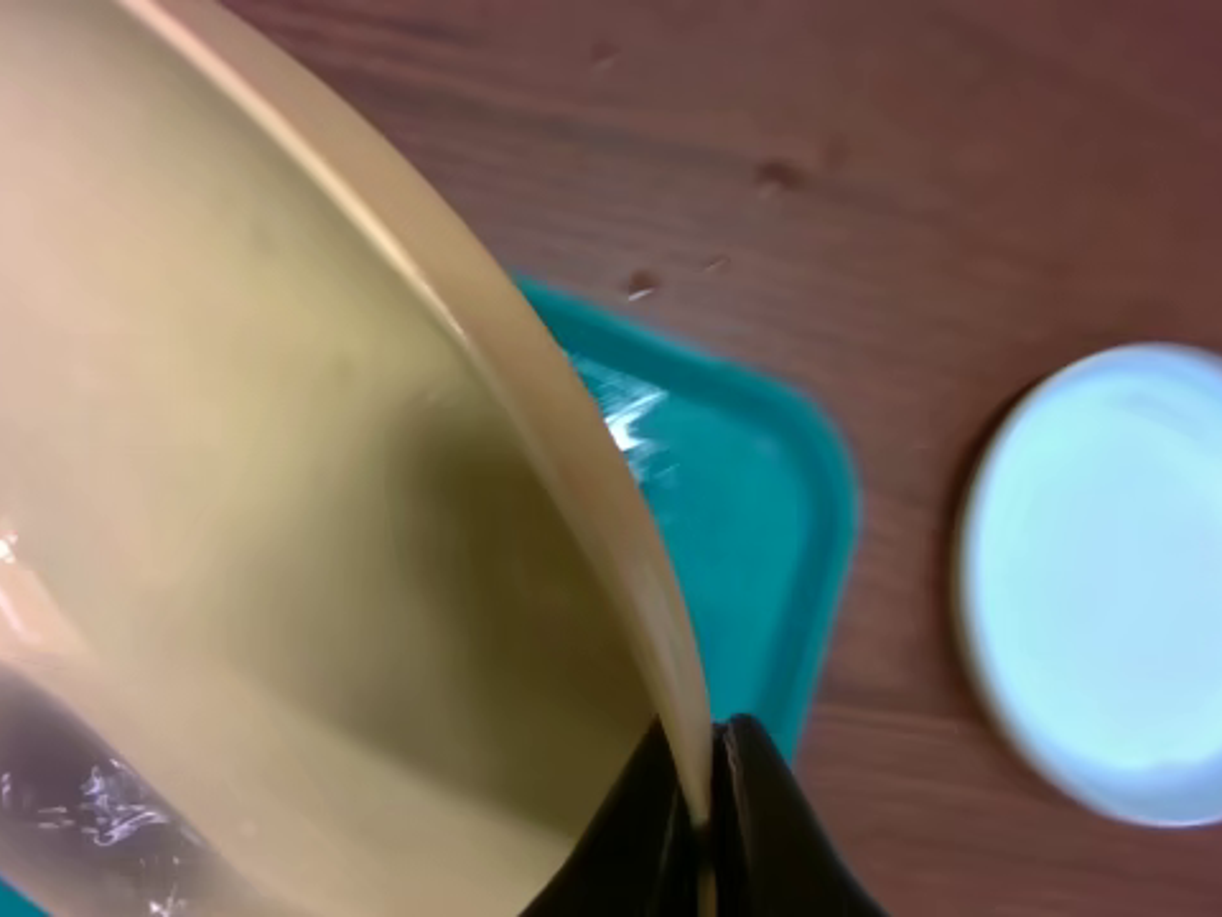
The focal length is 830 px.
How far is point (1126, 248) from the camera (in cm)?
36.9
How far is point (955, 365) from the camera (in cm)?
34.0
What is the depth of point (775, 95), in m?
0.33
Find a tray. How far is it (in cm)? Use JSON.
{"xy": [737, 454], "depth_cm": 30.9}
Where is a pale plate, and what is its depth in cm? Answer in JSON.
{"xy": [1164, 587], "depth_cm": 34.9}
